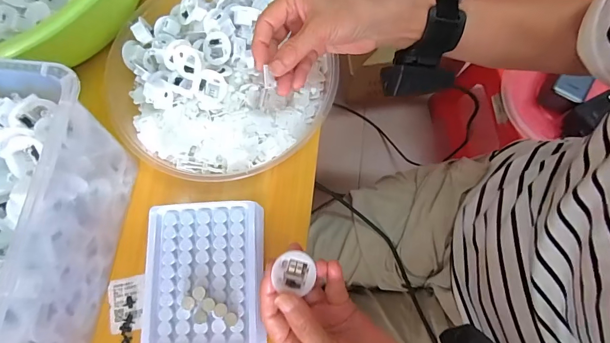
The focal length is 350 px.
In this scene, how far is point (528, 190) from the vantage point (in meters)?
0.345

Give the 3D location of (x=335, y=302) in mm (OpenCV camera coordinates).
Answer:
(25, 105, 284)

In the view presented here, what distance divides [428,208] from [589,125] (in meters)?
0.335

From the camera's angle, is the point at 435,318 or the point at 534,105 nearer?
the point at 435,318

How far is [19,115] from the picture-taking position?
26.5 cm

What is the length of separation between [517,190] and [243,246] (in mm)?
277

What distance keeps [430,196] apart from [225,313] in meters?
0.270

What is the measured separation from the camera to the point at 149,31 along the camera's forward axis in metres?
0.391

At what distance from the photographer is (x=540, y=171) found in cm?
35.5

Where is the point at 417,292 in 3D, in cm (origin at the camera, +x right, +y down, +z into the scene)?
(14.8, 15.9, 46.6)

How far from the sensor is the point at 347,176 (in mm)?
871

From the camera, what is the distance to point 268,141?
359 millimetres

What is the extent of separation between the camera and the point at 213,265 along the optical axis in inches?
12.44

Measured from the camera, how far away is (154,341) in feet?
0.993

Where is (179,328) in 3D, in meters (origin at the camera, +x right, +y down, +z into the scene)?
(-0.107, 0.134, 0.304)

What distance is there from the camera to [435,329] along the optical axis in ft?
1.329

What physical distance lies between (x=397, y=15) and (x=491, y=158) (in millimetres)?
223

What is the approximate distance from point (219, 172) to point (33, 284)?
0.165m

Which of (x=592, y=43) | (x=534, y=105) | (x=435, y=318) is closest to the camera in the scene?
(x=592, y=43)

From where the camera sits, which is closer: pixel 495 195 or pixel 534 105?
pixel 495 195

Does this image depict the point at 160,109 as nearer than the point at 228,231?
No

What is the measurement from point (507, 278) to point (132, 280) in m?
0.366

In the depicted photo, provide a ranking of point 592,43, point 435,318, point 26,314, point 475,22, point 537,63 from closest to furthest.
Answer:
point 26,314 → point 592,43 → point 475,22 → point 537,63 → point 435,318
